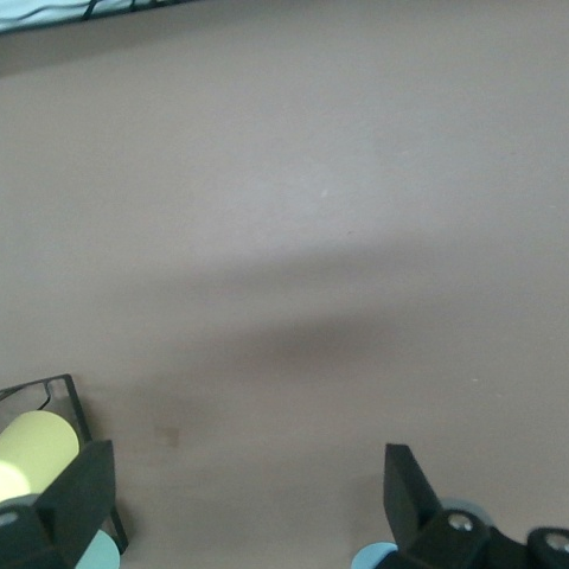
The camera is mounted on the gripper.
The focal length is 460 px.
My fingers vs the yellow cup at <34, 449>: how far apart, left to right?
Best guess: 0.219 meters left.
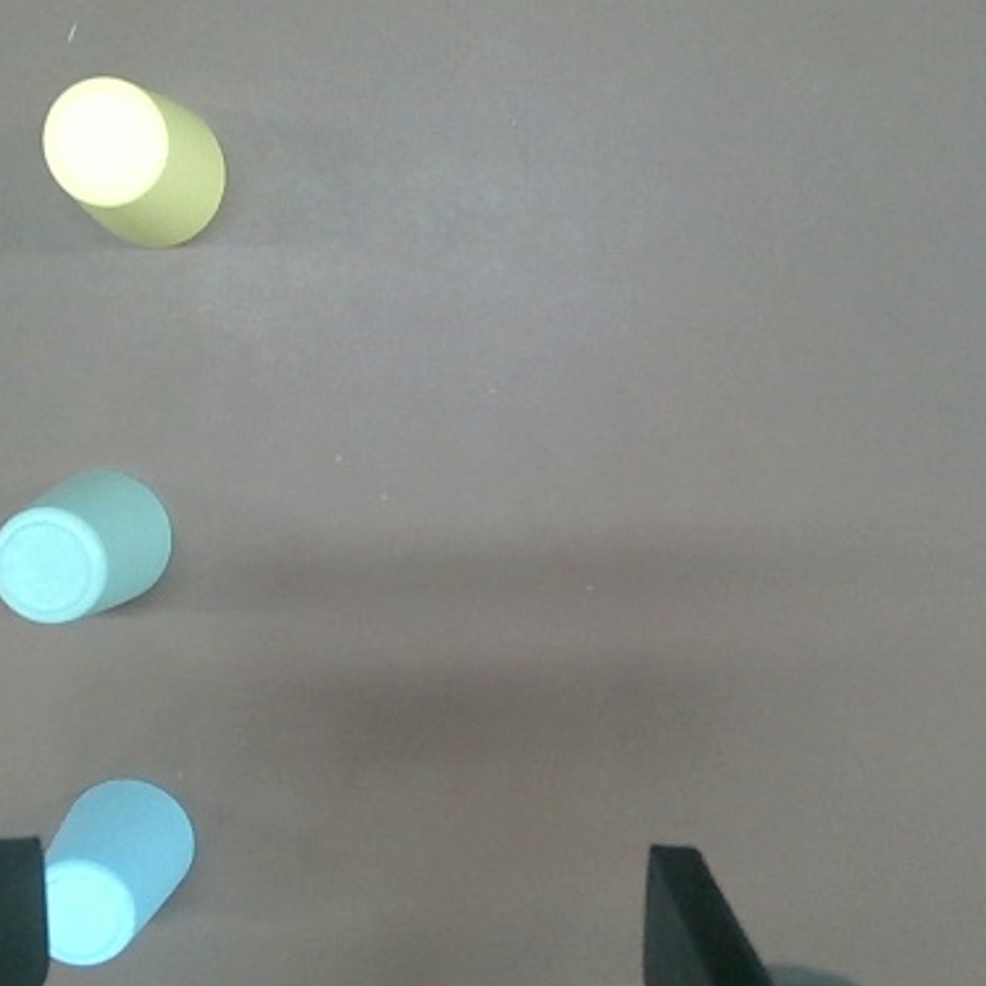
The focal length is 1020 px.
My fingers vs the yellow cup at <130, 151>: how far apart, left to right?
Best guess: 0.117 meters left.
